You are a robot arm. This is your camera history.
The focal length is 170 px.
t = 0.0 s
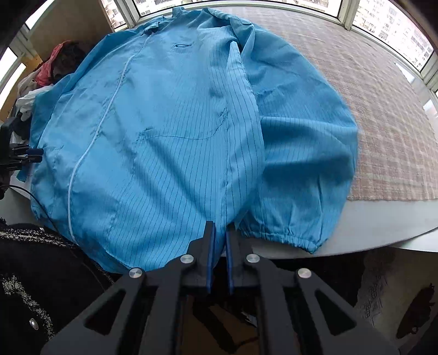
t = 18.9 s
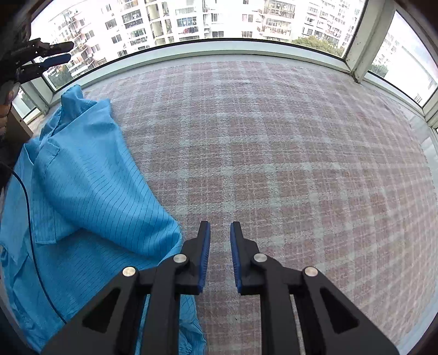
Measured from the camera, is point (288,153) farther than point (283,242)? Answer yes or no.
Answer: yes
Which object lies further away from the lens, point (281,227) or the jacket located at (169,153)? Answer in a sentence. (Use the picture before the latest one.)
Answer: The jacket located at (169,153) lies farther out.
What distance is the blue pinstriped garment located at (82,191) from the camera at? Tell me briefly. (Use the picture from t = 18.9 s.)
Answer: Looks like 13.4 centimeters.
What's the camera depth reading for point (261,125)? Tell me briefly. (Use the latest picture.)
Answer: Roughly 22.9 centimeters from the viewpoint.
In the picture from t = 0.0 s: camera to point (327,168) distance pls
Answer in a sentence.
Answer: That's 17.0 centimeters.
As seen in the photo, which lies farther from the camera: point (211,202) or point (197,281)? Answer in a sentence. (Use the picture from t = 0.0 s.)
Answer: I'd go with point (211,202).
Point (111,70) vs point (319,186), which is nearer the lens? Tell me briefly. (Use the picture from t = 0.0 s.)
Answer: Point (319,186), by the look of it.
